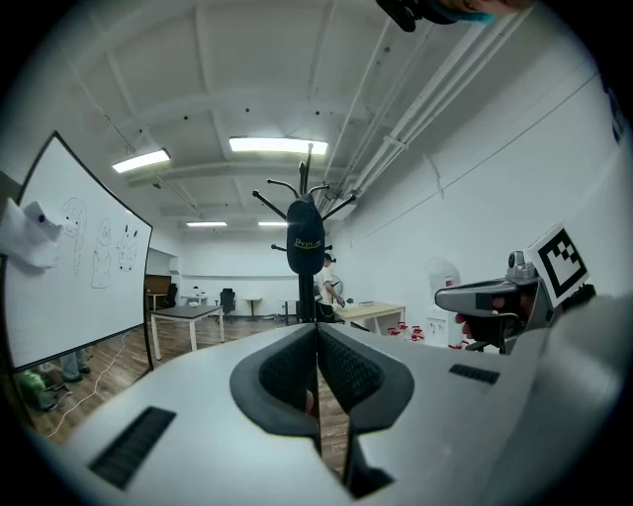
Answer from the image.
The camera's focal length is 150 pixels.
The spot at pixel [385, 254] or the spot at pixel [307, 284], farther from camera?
The spot at pixel [385, 254]

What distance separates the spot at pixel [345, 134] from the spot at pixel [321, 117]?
0.60 m

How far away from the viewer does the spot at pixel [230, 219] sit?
5.05 m

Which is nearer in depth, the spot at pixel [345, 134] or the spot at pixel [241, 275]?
The spot at pixel [345, 134]

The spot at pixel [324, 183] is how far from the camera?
2.72 m

